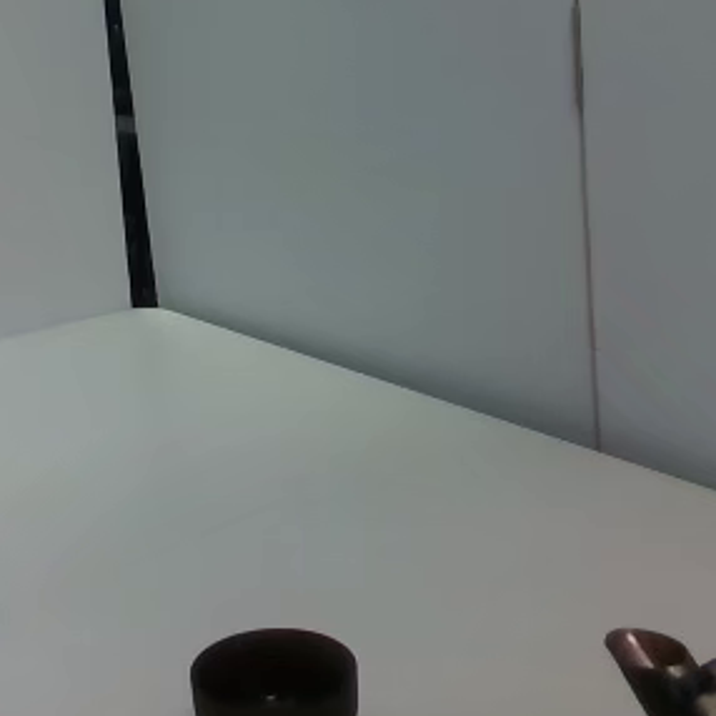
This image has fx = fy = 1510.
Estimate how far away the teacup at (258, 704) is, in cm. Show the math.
Physical span ≈ 4.8 cm
Opposite edges: (194, 704), (356, 704)
Span in the image = 356 − 194 = 162 px
Distance = focal length × physical span ÷ span in the image = 1510 × 4.8 ÷ 162 = 44.7 cm
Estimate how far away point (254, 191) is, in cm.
91.2
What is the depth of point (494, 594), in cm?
56.2
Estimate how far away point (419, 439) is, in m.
0.727
